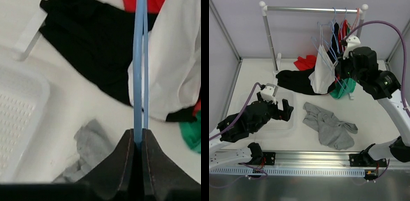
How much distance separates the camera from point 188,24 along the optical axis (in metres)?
0.37

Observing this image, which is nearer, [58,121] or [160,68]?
[160,68]

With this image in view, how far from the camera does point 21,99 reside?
1.978 ft

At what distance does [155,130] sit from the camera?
0.54 meters

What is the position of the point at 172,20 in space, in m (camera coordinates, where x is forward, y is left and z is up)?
(0.435, -0.118, 0.131)

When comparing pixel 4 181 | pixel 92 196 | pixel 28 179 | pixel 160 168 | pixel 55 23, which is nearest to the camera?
pixel 92 196

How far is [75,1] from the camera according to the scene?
2.074ft

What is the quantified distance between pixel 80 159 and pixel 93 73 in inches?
7.07

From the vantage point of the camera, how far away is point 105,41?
60.2cm

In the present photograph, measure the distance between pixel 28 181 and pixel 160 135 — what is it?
27.4cm

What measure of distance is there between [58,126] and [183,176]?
1.669 ft

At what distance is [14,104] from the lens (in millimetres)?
603

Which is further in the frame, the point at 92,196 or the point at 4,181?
the point at 4,181

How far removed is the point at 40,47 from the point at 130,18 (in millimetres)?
215

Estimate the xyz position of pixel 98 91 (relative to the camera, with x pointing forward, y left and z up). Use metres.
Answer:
(0.585, 0.002, 0.018)

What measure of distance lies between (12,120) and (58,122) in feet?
0.32

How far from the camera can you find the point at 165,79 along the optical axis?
1.389 feet

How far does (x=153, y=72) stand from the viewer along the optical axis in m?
0.48

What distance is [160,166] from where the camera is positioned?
0.09 m

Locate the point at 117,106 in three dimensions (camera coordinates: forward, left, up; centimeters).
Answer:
(56.8, -3.7, -1.2)

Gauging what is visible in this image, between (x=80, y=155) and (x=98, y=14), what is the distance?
1.033 feet

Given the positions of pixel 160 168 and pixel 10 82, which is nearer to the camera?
pixel 160 168

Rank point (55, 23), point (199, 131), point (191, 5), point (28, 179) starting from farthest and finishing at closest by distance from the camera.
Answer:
point (55, 23)
point (28, 179)
point (199, 131)
point (191, 5)
